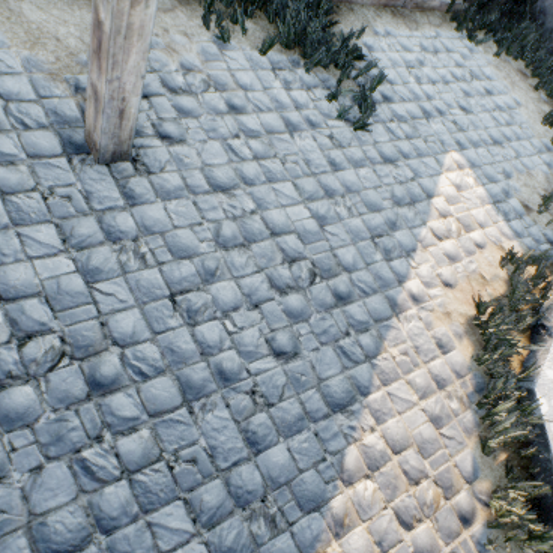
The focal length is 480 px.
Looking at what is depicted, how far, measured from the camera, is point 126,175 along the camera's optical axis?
12.5 ft

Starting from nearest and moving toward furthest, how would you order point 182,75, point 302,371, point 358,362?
point 302,371
point 358,362
point 182,75

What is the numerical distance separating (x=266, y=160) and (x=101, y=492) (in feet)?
9.93

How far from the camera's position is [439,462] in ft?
11.7

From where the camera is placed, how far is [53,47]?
4.16 metres

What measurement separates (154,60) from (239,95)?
770 millimetres

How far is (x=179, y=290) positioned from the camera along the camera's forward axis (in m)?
3.48

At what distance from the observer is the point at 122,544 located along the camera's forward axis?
253 centimetres

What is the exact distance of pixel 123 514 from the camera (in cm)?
261

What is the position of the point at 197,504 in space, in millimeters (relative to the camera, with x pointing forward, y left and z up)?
(2775, 475, -1388)

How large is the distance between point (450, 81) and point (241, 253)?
169 inches

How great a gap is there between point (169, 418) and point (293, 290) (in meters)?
1.43

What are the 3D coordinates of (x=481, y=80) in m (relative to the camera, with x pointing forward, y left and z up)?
(6.85, -2.81, 2.60)

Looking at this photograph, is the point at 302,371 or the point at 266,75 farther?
the point at 266,75

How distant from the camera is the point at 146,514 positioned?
265cm

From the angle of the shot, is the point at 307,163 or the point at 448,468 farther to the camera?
the point at 307,163

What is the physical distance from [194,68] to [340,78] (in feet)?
5.07

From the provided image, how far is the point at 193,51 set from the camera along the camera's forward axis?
15.7ft

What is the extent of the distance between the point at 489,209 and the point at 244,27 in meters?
3.20

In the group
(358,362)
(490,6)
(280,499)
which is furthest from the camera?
(490,6)

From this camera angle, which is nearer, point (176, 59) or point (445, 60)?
point (176, 59)

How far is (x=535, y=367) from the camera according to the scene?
165 inches

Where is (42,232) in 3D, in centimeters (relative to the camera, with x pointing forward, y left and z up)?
(332, 152, 26)
